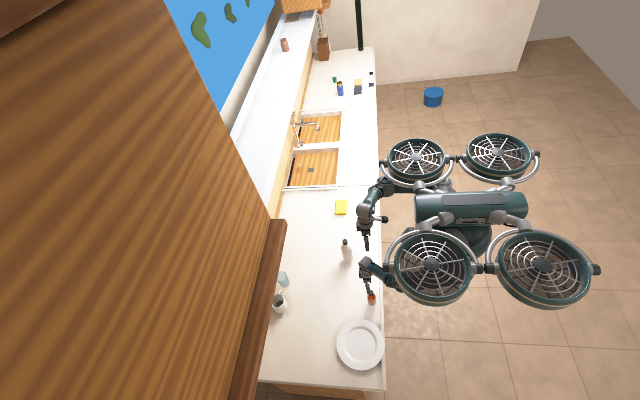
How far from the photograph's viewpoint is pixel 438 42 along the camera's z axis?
428.5cm

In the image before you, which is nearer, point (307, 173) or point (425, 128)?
point (307, 173)

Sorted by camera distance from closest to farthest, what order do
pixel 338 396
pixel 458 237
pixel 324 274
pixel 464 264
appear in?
pixel 464 264
pixel 458 237
pixel 324 274
pixel 338 396

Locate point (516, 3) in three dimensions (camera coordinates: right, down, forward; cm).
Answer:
(246.5, -246.5, 383.9)

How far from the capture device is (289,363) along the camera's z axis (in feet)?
5.46

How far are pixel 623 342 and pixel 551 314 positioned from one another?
44.1 centimetres

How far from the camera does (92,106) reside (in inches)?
20.80

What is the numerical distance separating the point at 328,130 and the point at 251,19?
1257 mm

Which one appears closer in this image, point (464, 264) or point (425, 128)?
point (464, 264)

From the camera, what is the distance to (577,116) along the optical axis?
3.71m

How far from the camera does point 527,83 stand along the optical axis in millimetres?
4265

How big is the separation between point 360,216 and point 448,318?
71.27 inches

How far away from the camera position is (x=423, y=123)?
4.10 meters

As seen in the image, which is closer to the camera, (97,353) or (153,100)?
(97,353)

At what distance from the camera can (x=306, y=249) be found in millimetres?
2104

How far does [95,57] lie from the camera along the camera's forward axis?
0.54m

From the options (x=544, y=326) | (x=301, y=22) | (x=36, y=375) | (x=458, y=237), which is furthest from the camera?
(x=301, y=22)

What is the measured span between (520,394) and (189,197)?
2.57m

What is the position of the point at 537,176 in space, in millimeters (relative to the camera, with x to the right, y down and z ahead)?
(2310, -250, 3251)

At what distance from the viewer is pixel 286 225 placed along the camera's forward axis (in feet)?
4.49

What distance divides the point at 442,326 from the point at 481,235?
5.429 feet

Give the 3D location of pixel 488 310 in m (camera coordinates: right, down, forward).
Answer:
(1.376, 0.902, 2.499)

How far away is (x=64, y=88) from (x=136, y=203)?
0.23 m
